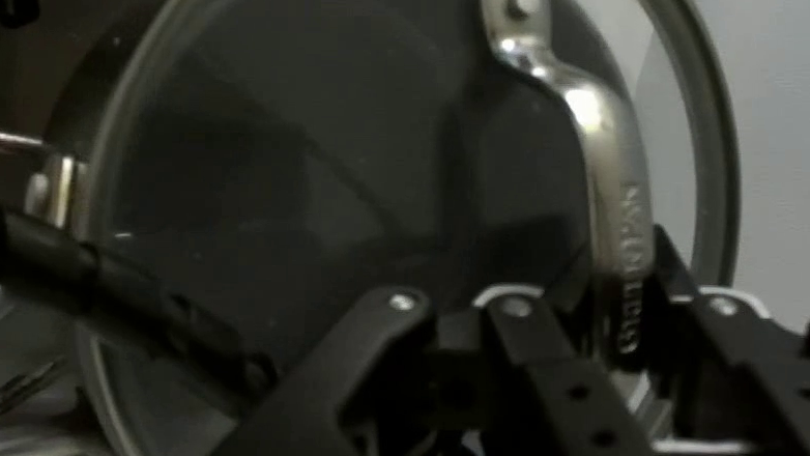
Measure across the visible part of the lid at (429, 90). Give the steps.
Physical size ~ 13.3 cm
Edges: (89, 159), (702, 35)
Apparent size = sqrt((702 - 89)**2 + (159 - 35)**2) = 625 px
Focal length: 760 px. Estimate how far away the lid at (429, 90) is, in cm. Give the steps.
Depth = focal length * physical size / apparent size = 760 * 13.3 / 625 = 16.2 cm
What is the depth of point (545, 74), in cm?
14.0
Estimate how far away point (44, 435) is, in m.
0.16
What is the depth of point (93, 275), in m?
0.12
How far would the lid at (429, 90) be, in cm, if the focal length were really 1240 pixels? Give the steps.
Depth = focal length * physical size / apparent size = 1240 * 13.3 / 625 = 26.4 cm
